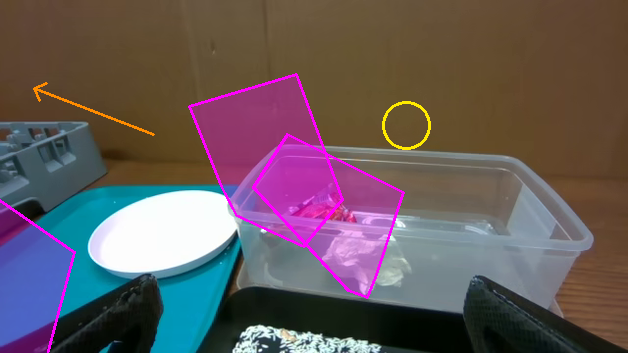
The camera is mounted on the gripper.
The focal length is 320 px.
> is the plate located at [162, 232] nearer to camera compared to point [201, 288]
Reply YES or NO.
NO
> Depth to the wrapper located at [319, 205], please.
41.5 cm
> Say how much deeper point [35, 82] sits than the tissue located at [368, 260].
35.7 cm
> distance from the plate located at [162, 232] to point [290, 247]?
22.2 cm
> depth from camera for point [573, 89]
50.9 cm
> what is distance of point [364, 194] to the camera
45.9 cm
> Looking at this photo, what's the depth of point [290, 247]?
30.6 cm
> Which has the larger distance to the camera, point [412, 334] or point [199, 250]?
Point [199, 250]
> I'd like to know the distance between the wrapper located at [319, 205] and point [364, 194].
8.0 cm
